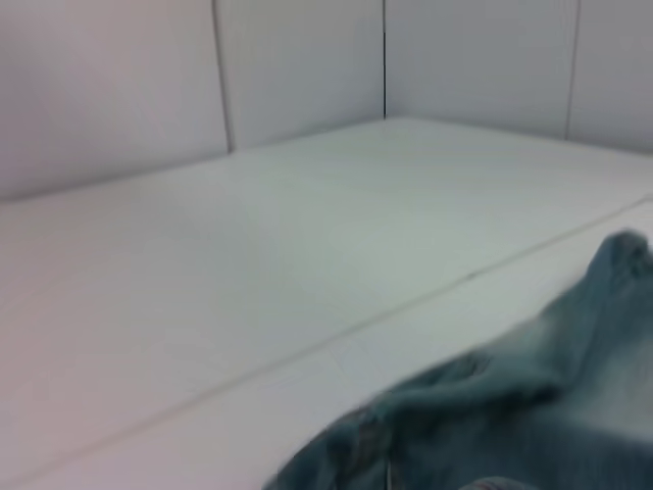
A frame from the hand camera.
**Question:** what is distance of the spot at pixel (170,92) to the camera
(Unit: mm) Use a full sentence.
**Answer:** The spot at pixel (170,92) lies at roughly 977 mm from the camera.

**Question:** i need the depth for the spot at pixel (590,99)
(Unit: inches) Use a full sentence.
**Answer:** From the lens, the spot at pixel (590,99) is about 39.0 in away.

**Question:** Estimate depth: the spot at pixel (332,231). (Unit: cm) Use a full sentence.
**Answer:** The spot at pixel (332,231) appears at a camera distance of 70.3 cm.

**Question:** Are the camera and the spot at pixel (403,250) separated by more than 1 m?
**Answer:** No

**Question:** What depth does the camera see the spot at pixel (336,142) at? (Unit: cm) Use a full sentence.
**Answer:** In camera coordinates, the spot at pixel (336,142) has a depth of 112.3 cm.

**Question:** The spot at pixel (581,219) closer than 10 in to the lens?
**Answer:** No

